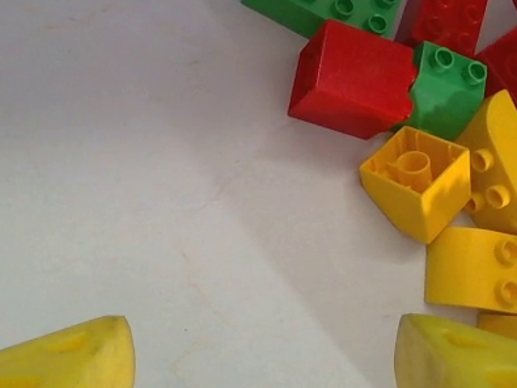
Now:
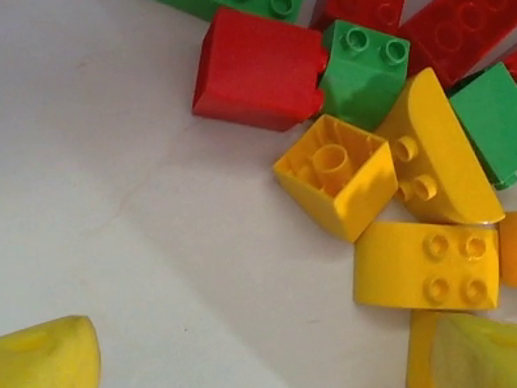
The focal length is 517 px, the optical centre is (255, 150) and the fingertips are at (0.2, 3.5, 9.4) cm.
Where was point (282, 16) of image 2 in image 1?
[377, 33]
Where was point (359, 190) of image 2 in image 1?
[441, 191]
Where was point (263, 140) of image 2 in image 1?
[349, 145]
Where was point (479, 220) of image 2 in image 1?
out of view
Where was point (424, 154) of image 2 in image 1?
[500, 165]
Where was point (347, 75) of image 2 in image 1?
[432, 90]
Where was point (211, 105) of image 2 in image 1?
[310, 104]
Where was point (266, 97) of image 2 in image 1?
[364, 99]
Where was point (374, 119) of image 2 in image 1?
[451, 133]
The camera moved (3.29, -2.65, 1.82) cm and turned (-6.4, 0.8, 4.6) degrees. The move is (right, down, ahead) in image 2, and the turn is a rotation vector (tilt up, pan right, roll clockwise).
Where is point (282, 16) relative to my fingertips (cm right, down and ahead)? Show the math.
Match in image 1: (377, 33)
Lens distortion: small
Corrected for the turn = (377, 33) rotated by (6.4, -0.8, -4.6) degrees = (361, -39)
Shift in x = 361 - 282 = 79 px
Pixels from centre = 361 - 255 = 106 px
Depth = (focal length * move right - pixels from centre * move ahead) / shift = (517 * 3.29 - 106 * 1.82) / 79 = (1700.93 - 192.92) / 79 = 1508.01 / 79 = 19.1 cm
Right of the camera = (x - centre x) * depth / focal length = (282 - 255) * 19.1 / 517 = 1.0 cm
Down from the camera = (y - centre y) * depth / focal length = (16 - 150) * 19.1 / 517 = -5.0 cm
From the fingertips = (right, down, depth) - fingertips = (1.0, -5.0, 19.1) - (0.2, 3.5, 9.4) = (0.8, -8.5, 9.7) cm
Is that point where the fingertips would close? no
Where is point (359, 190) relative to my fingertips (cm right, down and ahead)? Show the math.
Match in image 1: (441, 191)
Lens distortion: small
Corrected for the turn = (441, 191) rotated by (6.4, -0.8, -4.6) degrees = (433, 118)
Shift in x = 433 - 359 = 74 px
Pixels from centre = 433 - 255 = 178 px
Depth = (focal length * move right - pixels from centre * move ahead) / shift = (517 * 3.29 - 178 * 1.82) / 74 = (1700.93 - 323.96) / 74 = 1376.97 / 74 = 18.6 cm
Right of the camera = (x - centre x) * depth / focal length = (359 - 255) * 18.6 / 517 = 3.7 cm
Down from the camera = (y - centre y) * depth / focal length = (190 - 150) * 18.6 / 517 = 1.4 cm
From the fingertips = (right, down, depth) - fingertips = (3.7, 1.4, 18.6) - (0.2, 3.5, 9.4) = (3.5, -2.1, 9.2) cm
Is that point where the fingertips would close? no
